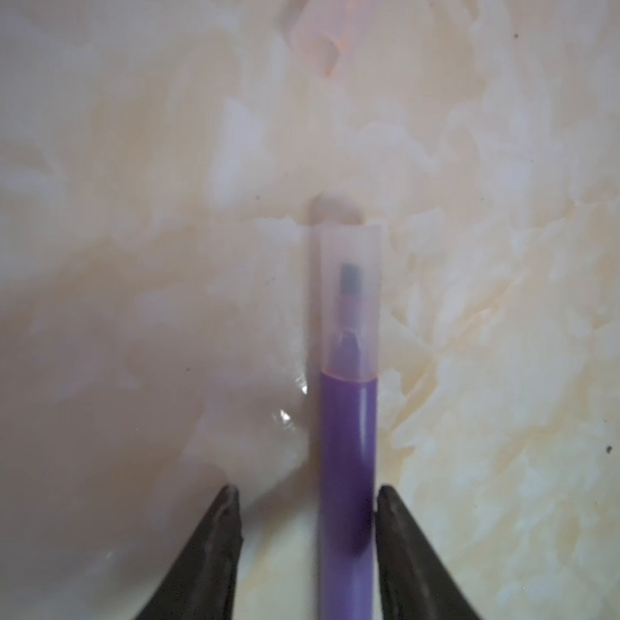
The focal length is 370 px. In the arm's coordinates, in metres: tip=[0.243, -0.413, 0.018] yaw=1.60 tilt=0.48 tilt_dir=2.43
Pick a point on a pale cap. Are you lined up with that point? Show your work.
Pale cap: at (349, 288)
Where the gripper would land: (290, 486)
Offset right in the picture ≈ 0.017 m
Offset up in the picture ≈ 0.053 m
Picture right, in the arm's axes = (cos(yaw), sin(yaw)) = (cos(1.60), sin(1.60)) = (-0.029, 1.000)
Picture up, in the arm's axes = (-sin(yaw), cos(yaw)) = (-1.000, -0.029)
Move = offset right × picture right + offset up × picture up = 0.017 × (-0.029, 1.000) + 0.053 × (-1.000, -0.029) = (-0.053, 0.015) m
New position = tip + move = (0.243, -0.413) + (-0.053, 0.015) = (0.190, -0.398) m
Length of the move = √((-0.053)² + 0.015²) = 0.055 m
Lined up (within 0.02 m)? 0.055 ≥ 0.02, so no
